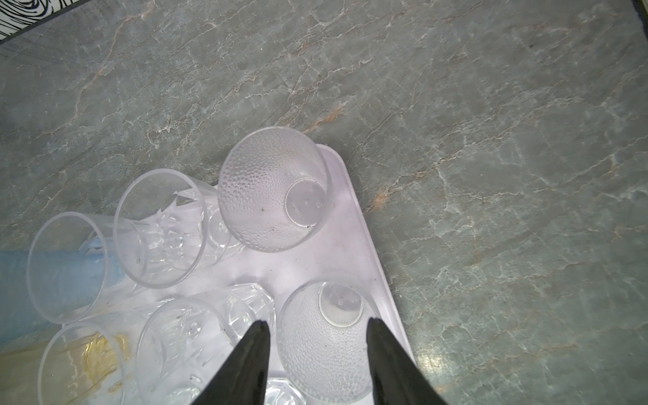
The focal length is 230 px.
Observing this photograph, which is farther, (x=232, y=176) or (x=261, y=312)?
(x=261, y=312)

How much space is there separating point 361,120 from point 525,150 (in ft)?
0.500

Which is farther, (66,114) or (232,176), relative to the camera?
(66,114)

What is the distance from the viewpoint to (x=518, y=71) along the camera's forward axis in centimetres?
21.6

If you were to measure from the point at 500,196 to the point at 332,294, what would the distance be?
0.589ft

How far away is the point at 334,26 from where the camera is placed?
0.258m

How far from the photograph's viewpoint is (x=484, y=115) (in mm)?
218

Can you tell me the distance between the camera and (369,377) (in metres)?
0.175

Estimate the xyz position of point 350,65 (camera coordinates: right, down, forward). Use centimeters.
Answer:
(3.8, -14.0, 25.0)

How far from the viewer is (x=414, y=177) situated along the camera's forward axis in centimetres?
22.5

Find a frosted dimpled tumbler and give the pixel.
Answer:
(308, 354)

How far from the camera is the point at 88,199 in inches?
12.03

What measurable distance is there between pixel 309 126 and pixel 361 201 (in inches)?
3.83

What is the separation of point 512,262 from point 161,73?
1.461 ft

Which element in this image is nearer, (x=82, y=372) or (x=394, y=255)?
(x=394, y=255)

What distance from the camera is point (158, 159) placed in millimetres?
289

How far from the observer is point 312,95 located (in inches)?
10.06

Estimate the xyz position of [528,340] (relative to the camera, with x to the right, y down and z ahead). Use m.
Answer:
(0.182, 0.112, 0.194)
